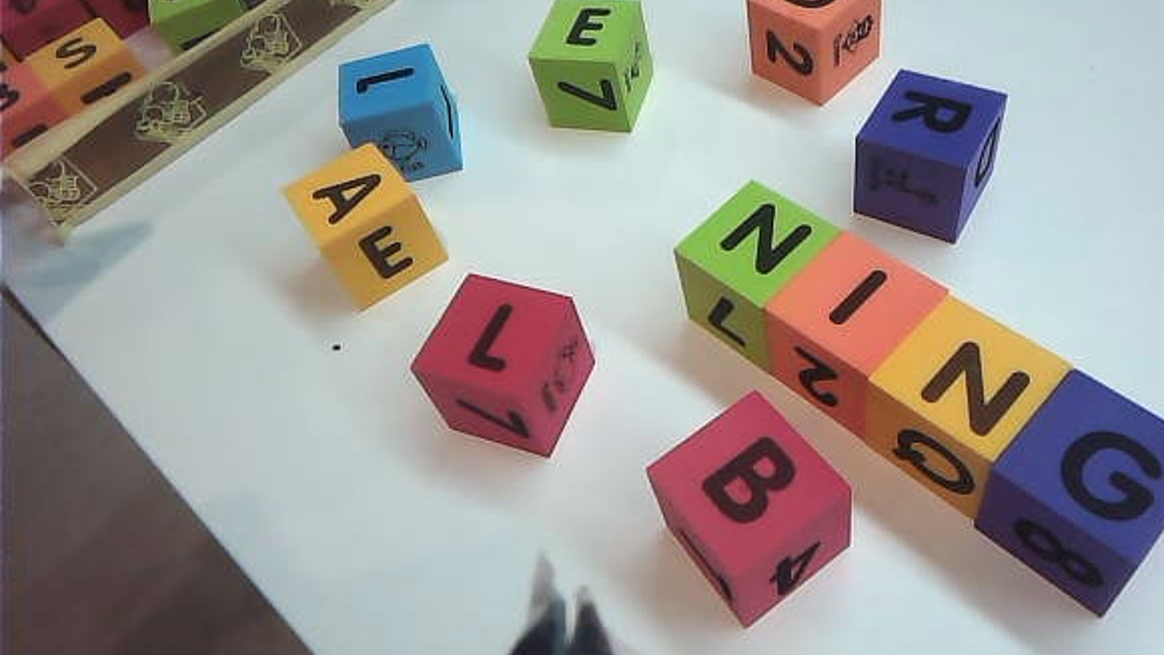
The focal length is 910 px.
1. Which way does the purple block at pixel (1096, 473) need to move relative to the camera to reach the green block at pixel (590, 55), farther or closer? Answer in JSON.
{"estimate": "farther"}
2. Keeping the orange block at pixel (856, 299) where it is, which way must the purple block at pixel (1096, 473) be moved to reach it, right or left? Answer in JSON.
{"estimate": "left"}
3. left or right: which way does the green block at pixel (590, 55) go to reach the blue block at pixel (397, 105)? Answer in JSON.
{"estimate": "left"}
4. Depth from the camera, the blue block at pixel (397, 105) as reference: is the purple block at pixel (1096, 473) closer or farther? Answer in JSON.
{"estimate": "closer"}
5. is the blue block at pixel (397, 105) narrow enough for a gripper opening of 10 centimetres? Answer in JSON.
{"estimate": true}
